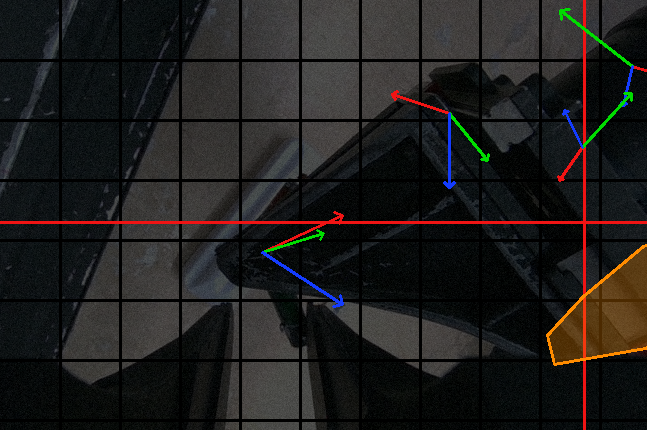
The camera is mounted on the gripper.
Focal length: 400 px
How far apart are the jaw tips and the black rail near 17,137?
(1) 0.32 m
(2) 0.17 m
2

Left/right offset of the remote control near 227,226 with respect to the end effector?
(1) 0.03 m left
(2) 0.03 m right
1

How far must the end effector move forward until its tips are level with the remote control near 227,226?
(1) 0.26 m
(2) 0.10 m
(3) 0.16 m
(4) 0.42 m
2

